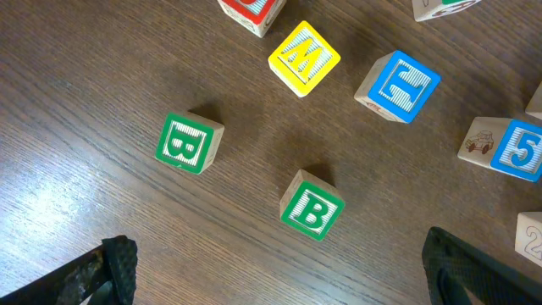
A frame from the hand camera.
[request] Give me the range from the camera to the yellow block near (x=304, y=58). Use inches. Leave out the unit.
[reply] 6.0
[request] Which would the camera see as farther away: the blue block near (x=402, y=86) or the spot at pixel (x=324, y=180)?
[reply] spot at pixel (x=324, y=180)
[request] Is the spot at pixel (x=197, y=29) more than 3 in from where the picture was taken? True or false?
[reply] True
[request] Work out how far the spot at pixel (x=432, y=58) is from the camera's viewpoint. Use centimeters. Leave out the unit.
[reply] 17.9
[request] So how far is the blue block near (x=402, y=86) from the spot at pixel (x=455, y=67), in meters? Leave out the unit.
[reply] 0.058
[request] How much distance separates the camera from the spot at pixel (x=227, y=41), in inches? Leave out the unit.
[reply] 7.2
